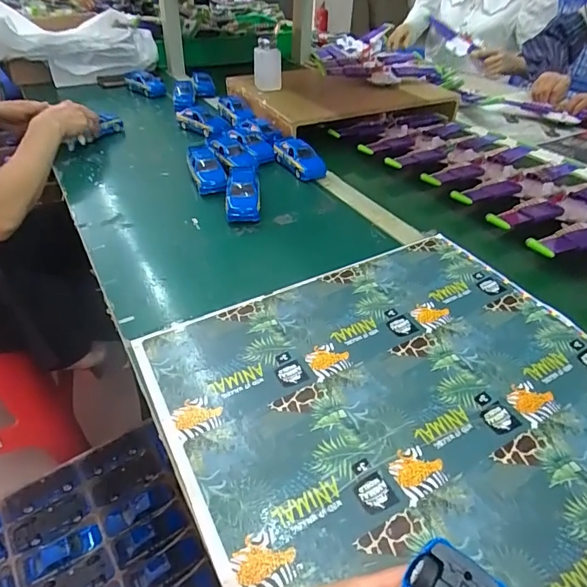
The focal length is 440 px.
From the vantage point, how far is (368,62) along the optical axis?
110.5cm

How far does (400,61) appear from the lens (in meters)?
1.124

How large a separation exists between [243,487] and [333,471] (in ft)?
0.252

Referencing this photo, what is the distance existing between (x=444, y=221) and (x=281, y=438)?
21.03 inches

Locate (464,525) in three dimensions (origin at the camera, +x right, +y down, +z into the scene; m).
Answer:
(0.134, 0.181, 0.342)

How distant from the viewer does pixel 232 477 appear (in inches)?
14.50

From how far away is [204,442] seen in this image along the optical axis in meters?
0.395

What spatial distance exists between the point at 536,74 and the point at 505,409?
112.3cm

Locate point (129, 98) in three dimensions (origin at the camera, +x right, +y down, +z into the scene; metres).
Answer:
(-0.494, -0.585, 1.319)

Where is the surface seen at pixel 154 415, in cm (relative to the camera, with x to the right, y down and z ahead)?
(-13.2, 11.6, 41.8)

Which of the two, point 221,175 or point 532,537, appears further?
point 221,175

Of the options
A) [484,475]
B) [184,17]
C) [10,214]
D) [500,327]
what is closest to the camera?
[484,475]

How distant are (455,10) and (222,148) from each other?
1122mm

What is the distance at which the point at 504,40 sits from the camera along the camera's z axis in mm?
1490

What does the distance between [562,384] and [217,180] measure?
57.5cm

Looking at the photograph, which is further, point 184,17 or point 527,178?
point 184,17

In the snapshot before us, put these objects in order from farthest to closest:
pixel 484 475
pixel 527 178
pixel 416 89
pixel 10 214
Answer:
pixel 416 89 > pixel 527 178 > pixel 10 214 > pixel 484 475

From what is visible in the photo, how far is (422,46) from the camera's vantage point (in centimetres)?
167.6

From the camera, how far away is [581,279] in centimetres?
59.6

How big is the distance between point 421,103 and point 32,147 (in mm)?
818

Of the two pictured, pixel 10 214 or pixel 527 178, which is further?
pixel 527 178

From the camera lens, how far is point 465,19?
4.779ft

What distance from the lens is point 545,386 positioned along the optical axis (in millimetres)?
443
